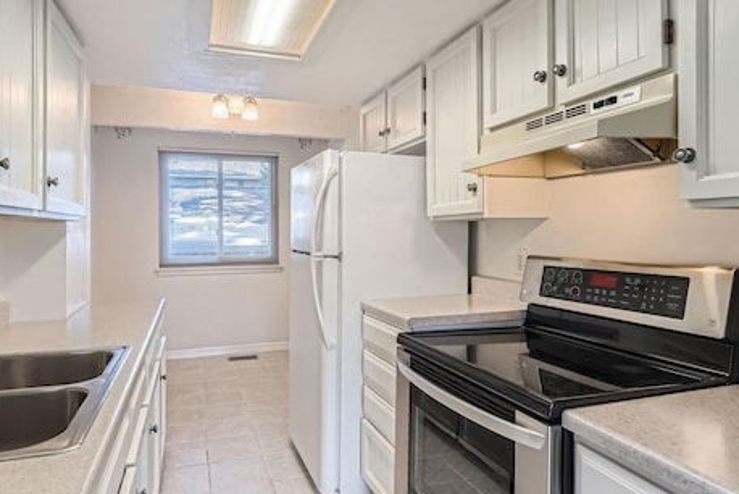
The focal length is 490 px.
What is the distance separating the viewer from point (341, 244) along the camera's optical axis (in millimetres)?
2227

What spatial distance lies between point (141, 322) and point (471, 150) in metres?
1.63

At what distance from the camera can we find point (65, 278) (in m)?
2.33

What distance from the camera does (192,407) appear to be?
3494mm

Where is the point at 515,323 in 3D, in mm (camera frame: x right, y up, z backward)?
(582, -307, -2010)

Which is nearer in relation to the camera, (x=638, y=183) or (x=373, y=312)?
(x=638, y=183)

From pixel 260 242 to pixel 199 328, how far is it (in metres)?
1.04

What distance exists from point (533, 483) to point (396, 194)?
1.46 m

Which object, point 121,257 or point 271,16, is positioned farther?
point 121,257

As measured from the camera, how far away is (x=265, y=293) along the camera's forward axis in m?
5.05

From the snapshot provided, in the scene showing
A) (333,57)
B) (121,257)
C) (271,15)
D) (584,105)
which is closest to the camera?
(584,105)

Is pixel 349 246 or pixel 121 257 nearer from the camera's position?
pixel 349 246

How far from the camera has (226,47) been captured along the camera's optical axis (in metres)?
2.25

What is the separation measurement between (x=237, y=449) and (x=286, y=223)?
8.72ft

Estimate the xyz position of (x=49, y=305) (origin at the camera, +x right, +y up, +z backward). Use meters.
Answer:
(-1.52, -0.28, -2.28)

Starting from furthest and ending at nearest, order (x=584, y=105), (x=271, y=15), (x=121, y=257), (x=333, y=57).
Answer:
1. (x=121, y=257)
2. (x=333, y=57)
3. (x=271, y=15)
4. (x=584, y=105)

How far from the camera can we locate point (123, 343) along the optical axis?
178cm

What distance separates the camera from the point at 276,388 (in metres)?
3.95

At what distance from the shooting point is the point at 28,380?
1.62 metres

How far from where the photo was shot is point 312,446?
95.9 inches

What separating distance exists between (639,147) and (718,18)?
18.1 inches

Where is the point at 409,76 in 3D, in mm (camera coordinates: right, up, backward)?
(202, 891, -2576)

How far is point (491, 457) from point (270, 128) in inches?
138
